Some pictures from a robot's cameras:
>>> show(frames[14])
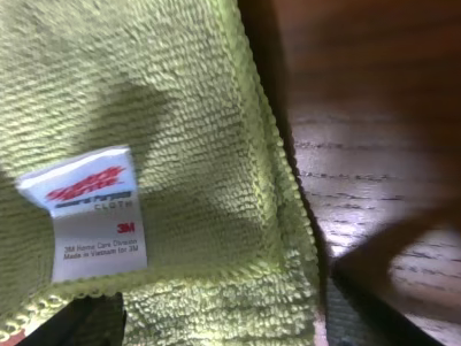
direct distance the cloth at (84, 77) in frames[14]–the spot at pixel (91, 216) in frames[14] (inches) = 1.3
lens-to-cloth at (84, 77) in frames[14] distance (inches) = 3.2
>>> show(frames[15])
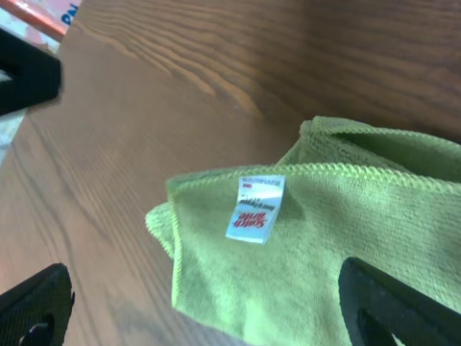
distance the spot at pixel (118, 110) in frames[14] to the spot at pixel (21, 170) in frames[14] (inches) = 1.1
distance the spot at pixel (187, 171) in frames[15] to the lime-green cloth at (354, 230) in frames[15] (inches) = 6.4
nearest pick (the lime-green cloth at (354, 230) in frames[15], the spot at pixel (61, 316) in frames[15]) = spot at pixel (61, 316) in frames[15]
